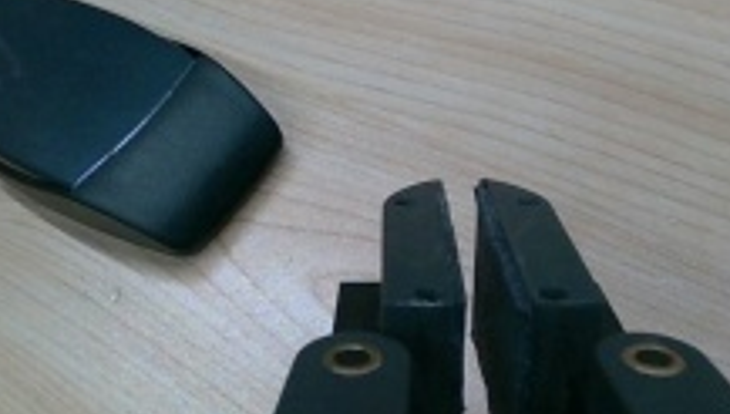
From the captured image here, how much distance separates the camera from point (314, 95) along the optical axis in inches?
7.39

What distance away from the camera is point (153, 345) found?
0.160m

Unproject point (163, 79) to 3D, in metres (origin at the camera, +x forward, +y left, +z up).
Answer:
(0.175, 0.048, 0.030)

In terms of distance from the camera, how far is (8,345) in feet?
0.543

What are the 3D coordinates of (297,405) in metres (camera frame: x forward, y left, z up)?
(0.065, 0.006, -0.017)

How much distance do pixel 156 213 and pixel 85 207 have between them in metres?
0.016

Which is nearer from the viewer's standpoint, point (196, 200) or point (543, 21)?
point (196, 200)

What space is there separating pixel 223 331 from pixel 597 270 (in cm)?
8.0

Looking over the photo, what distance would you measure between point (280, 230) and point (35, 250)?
6.0 centimetres

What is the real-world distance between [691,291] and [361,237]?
70 mm

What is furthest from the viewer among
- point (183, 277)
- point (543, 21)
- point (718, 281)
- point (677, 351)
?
point (543, 21)

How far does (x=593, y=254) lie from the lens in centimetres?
15.3

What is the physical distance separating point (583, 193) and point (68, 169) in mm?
115

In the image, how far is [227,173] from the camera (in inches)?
6.62

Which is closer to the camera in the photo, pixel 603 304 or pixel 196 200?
pixel 603 304

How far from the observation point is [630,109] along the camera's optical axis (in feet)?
0.557

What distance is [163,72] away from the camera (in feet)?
0.577

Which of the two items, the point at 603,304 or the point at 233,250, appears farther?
the point at 233,250

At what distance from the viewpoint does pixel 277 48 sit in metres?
0.198

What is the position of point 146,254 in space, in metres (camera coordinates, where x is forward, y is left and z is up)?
(0.172, 0.050, -0.011)

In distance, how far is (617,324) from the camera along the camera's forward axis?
0.076 meters

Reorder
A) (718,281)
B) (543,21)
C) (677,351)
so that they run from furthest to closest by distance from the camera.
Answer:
(543,21) → (718,281) → (677,351)
